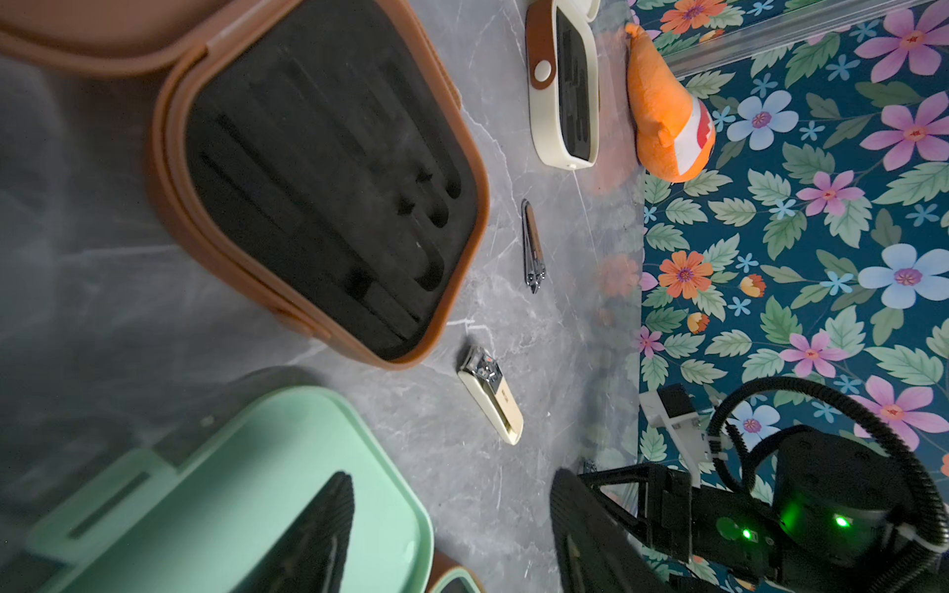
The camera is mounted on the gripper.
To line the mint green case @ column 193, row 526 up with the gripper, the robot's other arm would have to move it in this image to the right.
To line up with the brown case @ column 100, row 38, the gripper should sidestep left.
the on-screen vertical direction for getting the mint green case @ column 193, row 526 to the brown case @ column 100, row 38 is up
